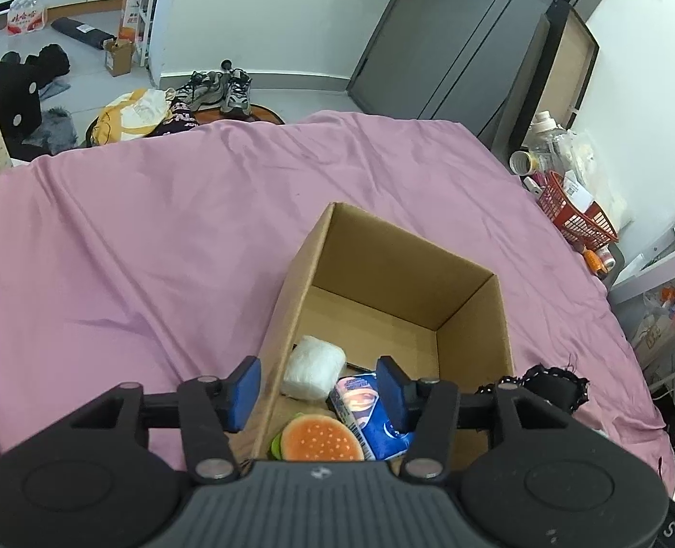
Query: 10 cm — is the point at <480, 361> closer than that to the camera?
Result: No.
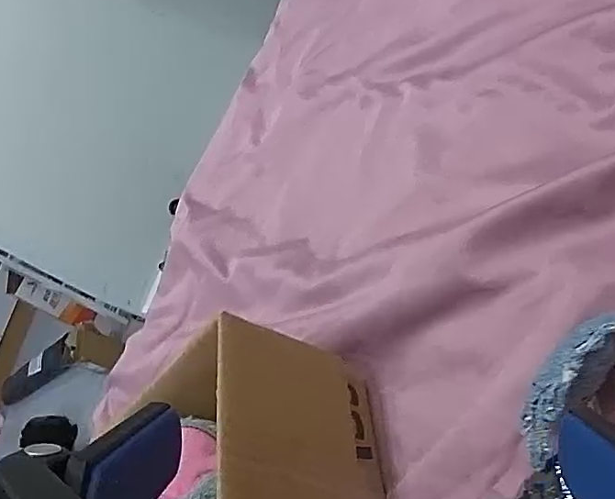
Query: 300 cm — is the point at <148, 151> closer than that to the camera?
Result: Yes.
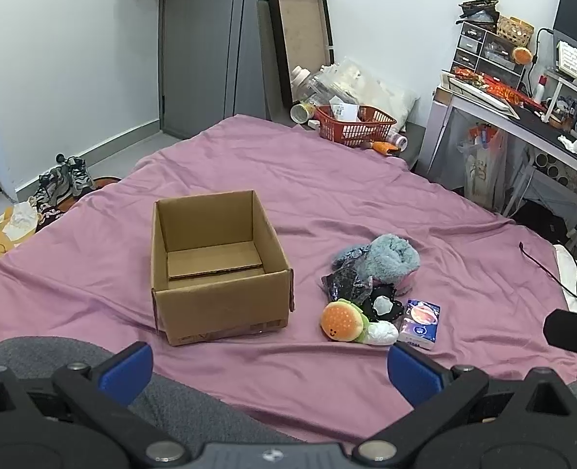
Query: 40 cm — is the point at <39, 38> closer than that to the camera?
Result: No.
